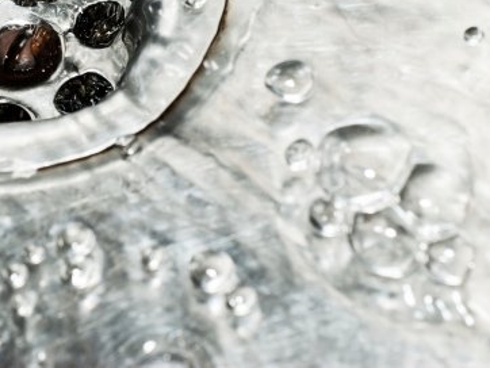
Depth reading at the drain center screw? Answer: 28.7 centimetres
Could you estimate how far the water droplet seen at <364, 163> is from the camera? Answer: 25.7 centimetres
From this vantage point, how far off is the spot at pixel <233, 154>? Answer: 26.1 centimetres
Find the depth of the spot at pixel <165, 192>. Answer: 25.7 centimetres
